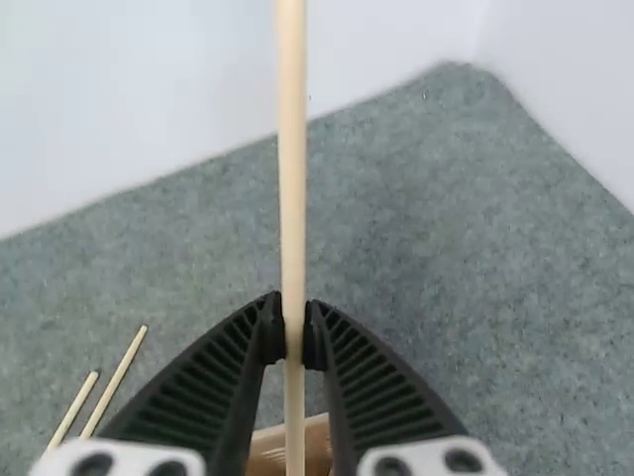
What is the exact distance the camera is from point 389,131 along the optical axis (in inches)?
17.35

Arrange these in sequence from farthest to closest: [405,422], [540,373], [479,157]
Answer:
[479,157] → [540,373] → [405,422]

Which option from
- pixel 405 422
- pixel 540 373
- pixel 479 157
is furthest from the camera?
pixel 479 157

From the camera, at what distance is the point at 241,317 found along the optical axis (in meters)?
0.119

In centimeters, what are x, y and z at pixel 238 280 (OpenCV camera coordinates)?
(-6.0, 3.9, 36.9)

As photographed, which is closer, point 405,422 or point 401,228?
point 405,422

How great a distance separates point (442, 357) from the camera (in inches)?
12.61

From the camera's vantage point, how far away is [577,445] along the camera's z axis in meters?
0.284

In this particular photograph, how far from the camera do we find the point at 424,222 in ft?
1.247

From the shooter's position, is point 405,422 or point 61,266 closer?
point 405,422

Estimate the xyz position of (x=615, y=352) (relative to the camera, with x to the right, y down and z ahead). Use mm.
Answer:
(211, 83, 313)

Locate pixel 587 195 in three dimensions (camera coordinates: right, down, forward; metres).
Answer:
(0.237, -0.032, 0.387)

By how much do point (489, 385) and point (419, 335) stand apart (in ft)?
0.182

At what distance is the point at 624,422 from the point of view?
0.289 metres

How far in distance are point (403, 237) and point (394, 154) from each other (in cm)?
9.4

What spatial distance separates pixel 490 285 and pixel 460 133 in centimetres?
16.1

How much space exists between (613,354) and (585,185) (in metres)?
0.151

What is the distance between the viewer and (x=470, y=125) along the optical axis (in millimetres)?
437

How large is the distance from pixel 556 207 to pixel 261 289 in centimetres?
25.8

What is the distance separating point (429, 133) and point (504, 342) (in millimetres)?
209

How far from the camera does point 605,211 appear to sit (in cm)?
37.8

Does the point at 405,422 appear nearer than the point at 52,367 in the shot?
Yes

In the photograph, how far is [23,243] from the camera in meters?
0.399
